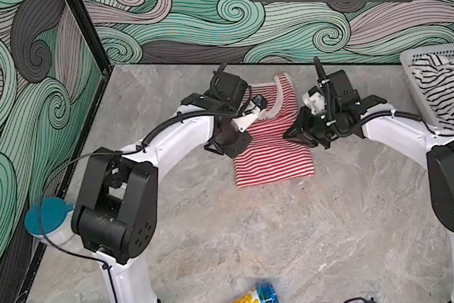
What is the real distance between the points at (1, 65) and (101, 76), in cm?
45.0
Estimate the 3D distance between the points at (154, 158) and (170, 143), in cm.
4.5
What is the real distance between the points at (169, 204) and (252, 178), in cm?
20.7
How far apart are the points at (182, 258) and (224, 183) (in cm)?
19.9
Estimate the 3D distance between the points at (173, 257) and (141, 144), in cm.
42.6
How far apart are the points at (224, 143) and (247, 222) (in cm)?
21.6
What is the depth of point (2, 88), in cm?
81.4
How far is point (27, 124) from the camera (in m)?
0.892
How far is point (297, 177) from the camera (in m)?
0.963
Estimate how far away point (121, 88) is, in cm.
117.7
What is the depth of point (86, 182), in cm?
50.4
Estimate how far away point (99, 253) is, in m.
0.529
